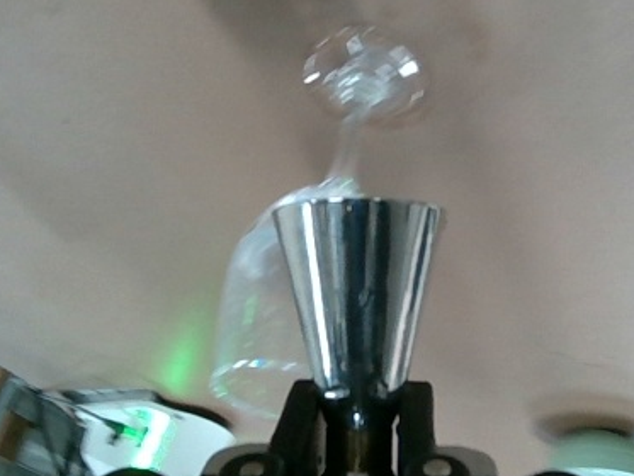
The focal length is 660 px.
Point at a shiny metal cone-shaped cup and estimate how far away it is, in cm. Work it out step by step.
Location: (356, 252)
Edges: (357, 199), (357, 417)
Size in the image = 417 - 199 = 218 px
True size ≈ 4.6 cm
Distance from the camera = focal length · true size / size in the image = 660 · 4.6 / 218 = 13.9 cm
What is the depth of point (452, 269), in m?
0.539
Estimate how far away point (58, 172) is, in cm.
50.2
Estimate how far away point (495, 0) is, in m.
0.335
